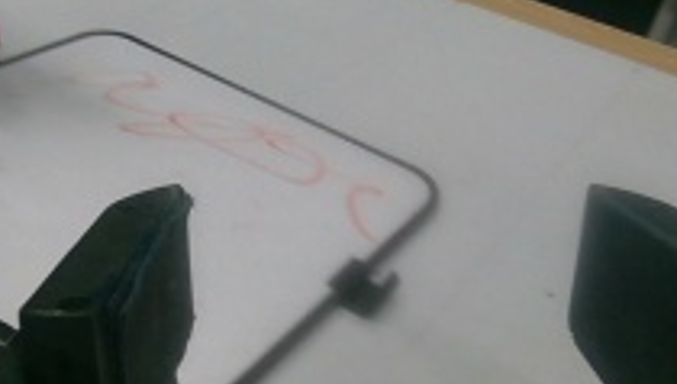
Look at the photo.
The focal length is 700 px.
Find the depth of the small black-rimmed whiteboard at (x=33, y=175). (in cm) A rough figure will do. About 26 cm.
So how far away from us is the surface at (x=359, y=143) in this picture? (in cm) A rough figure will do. About 31 cm from the camera.
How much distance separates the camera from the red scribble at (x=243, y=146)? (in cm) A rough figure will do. 29 cm or so.
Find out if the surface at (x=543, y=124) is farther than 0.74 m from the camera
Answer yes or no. no
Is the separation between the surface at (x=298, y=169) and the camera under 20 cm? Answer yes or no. no
